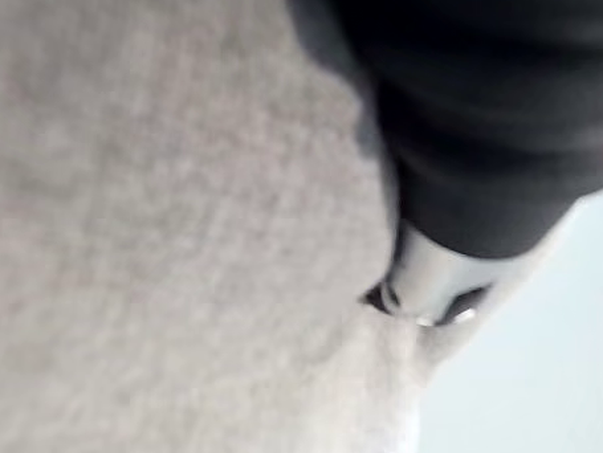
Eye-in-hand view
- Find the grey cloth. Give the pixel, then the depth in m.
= [74, 211], 0.049m
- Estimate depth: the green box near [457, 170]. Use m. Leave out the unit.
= No green box visible.
